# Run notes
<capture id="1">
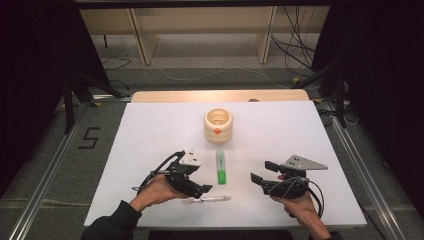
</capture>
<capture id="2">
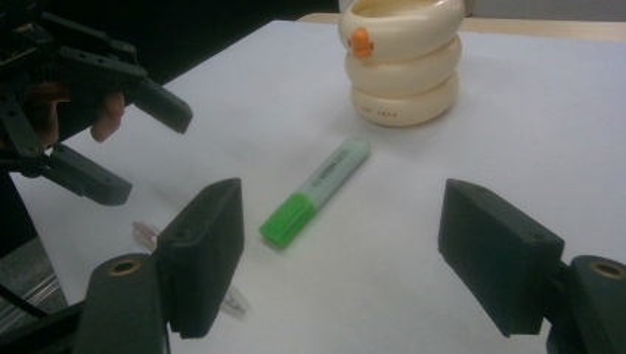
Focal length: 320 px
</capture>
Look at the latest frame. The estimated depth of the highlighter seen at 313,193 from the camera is 24 centimeters.
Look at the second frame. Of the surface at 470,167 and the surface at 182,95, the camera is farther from the surface at 182,95.
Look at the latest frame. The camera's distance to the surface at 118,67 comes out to 21 centimeters.
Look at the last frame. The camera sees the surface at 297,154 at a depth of 31 centimeters.
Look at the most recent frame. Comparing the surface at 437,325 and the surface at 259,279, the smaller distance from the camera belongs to the surface at 437,325.
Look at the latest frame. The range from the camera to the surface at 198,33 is 72 centimeters.
